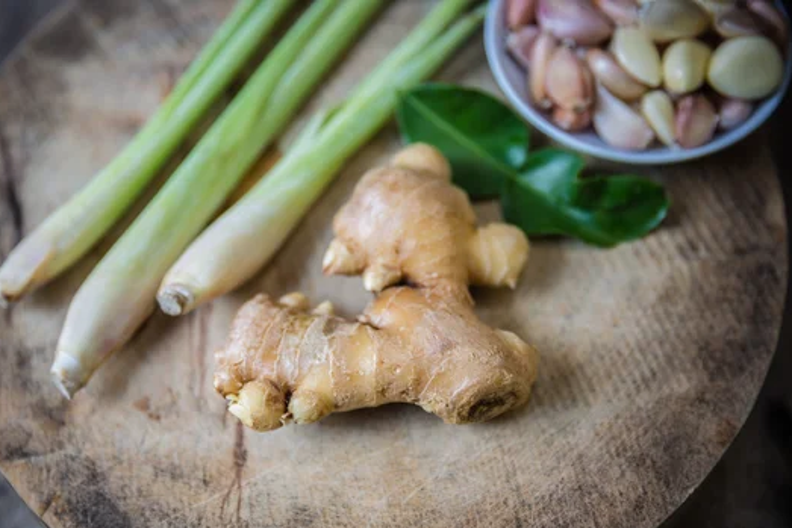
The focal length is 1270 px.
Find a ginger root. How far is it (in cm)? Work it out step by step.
Position in the image: (397, 321)
Edges: (230, 412), (518, 230)
Size in the image = √((518 - 230)² + (412 - 230)²) = 341 px
True size ≈ 10.3 cm
Depth = focal length · true size / size in the image = 1270 · 10.3 / 341 = 38.4 cm
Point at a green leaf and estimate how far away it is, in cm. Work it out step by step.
Position in the image: (523, 171)
Edges: (399, 102), (647, 232)
Size in the image = √((647 - 399)² + (232 - 102)²) = 280 px
True size ≈ 9.5 cm
Depth = focal length · true size / size in the image = 1270 · 9.5 / 280 = 43.1 cm
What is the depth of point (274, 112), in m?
0.45
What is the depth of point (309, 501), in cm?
38.6
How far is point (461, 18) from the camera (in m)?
0.47
